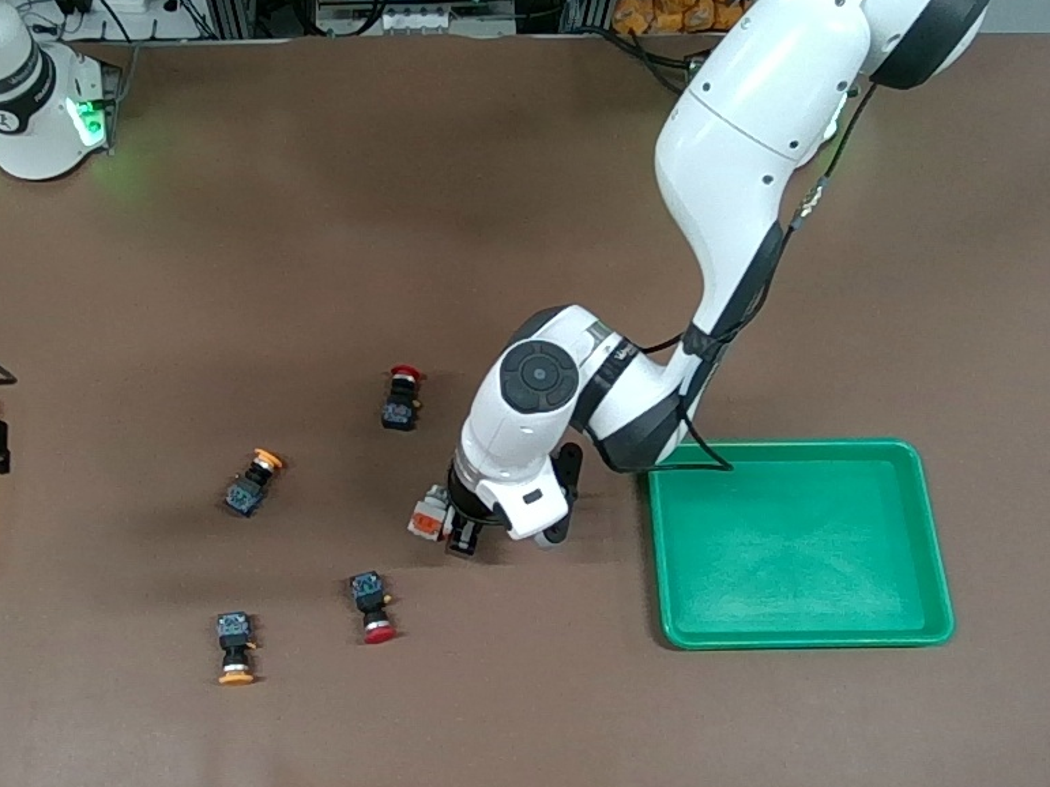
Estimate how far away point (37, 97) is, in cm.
116.7
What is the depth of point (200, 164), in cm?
128.8
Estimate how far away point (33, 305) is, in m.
1.211
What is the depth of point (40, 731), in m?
1.017
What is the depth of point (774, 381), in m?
1.148
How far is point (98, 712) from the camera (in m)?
1.027
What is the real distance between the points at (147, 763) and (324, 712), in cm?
20.7
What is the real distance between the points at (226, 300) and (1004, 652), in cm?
105.1
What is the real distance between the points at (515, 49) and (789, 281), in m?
0.533
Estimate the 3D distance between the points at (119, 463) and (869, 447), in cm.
94.2
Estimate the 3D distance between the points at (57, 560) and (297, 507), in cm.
29.9
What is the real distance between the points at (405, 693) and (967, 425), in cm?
78.5
